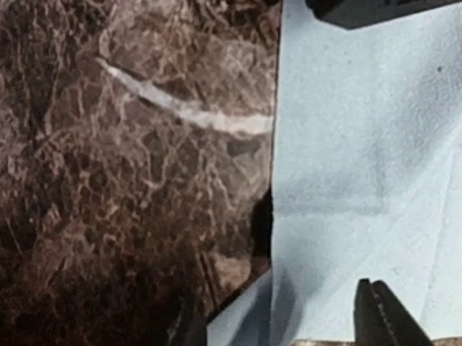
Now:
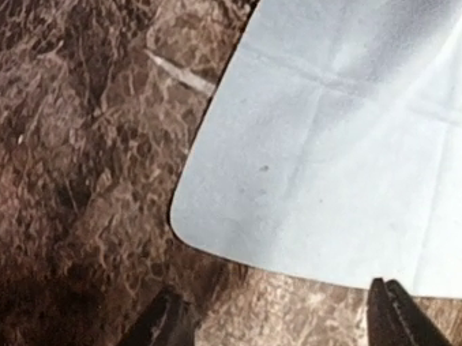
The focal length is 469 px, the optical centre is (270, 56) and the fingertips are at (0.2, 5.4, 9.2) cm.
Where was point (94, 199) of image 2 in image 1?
[41, 240]
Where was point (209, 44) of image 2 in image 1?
[176, 50]
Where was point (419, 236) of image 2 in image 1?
[425, 276]
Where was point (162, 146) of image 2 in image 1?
[120, 177]
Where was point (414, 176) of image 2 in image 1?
[420, 211]
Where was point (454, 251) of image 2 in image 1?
out of view
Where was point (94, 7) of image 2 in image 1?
[35, 5]
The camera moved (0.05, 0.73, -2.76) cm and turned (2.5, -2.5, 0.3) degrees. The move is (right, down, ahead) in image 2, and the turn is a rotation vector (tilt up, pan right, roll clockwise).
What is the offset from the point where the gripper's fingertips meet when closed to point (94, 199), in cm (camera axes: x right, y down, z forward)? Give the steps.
Same point in image 1: (41, 240)
Lens distortion: too large to triangulate
Depth by eye ≈ 12.5 cm
Right of the camera ≈ -5.1 cm
Down from the camera ≈ 4.2 cm
Offset = (right, down, depth) - fingertips = (-5.1, 4.2, 12.5) - (0.2, 5.4, 9.2) = (-5.3, -1.2, 3.3) cm
If I closed now, would that point be between the fingertips? no
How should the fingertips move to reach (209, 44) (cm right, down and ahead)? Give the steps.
Same point in image 1: (176, 50)
Lens distortion: small
Corrected for the turn = (176, 50) rotated by (-2.5, 2.5, -0.3) degrees = (197, 71)
Disparity in y = 71 - 44 = 27 px
Pixels from centre = 71 - 56 = 15 px
Depth = (focal length × move down - pixels from centre × move ahead) / disparity = (469 × 0.73 - 15 × (-2.76)) / 27 = (342.37 - (-41.4)) / 27 = 383.77 / 27 = 14.2 cm
Right of the camera = (x - centre x) × depth / focal length = (209 - 270) × 14.2 / 469 = -1.8 cm
Down from the camera = (y - centre y) × depth / focal length = (44 - 56) × 14.2 / 469 = -0.4 cm
Offset = (right, down, depth) - fingertips = (-1.8, -0.4, 14.2) - (0.2, 5.4, 9.2) = (-2.0, -5.8, 5.0) cm
If I closed now, would that point be between the fingertips? no
